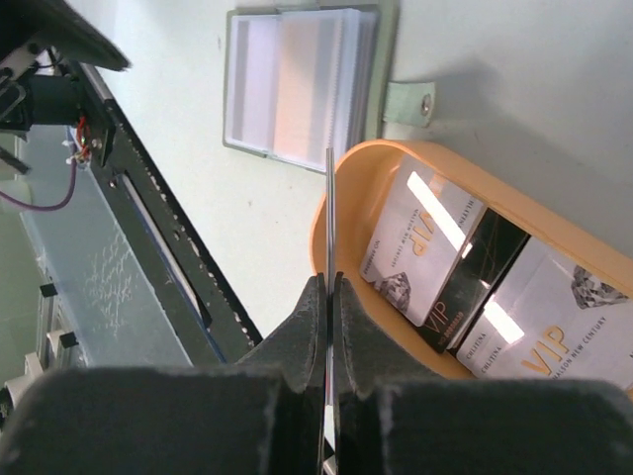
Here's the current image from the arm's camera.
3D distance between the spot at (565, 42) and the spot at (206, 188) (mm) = 314
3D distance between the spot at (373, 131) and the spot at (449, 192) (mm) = 66
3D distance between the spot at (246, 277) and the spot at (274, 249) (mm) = 52
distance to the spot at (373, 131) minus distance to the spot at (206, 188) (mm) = -155
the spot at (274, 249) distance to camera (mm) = 346
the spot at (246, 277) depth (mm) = 382
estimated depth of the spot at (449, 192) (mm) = 211
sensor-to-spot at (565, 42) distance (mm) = 176
